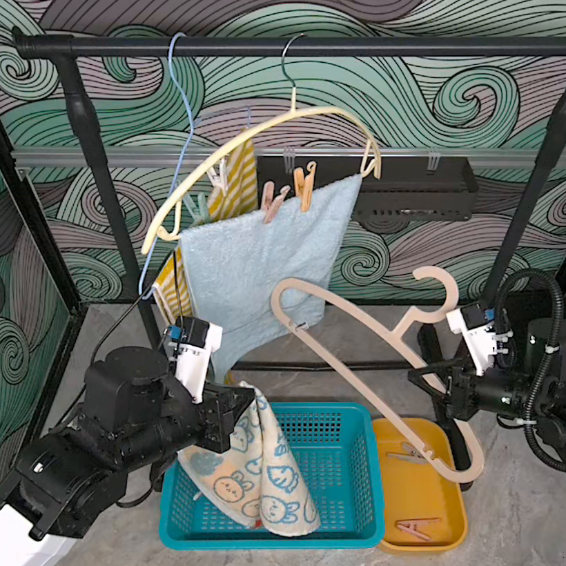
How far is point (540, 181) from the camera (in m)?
0.652
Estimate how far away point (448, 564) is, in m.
0.845
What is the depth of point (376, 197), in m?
0.758
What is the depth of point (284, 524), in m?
0.725
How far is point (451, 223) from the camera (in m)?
1.120
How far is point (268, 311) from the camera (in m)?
0.844
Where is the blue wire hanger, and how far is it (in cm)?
(168, 199), 55.3 cm
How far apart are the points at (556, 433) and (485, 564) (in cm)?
41.3
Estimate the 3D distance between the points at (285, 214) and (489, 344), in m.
0.319
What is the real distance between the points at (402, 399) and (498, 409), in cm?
42.6
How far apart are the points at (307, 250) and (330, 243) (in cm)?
4.0
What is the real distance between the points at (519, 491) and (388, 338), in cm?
44.1
